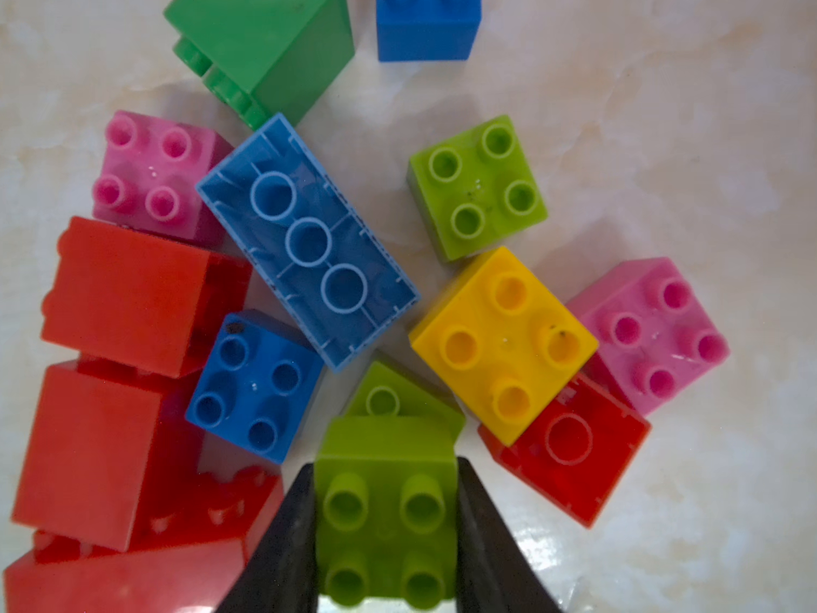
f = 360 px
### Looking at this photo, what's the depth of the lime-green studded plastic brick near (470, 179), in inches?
Approximately 4.1 in

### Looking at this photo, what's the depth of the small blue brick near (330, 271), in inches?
Approximately 3.9 in

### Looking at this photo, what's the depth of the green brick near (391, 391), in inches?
Approximately 4.2 in

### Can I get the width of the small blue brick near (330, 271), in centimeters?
Approximately 3.1 cm

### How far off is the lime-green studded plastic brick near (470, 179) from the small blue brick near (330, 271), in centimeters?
Approximately 4.7 cm

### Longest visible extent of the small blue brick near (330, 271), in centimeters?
Approximately 6.3 cm

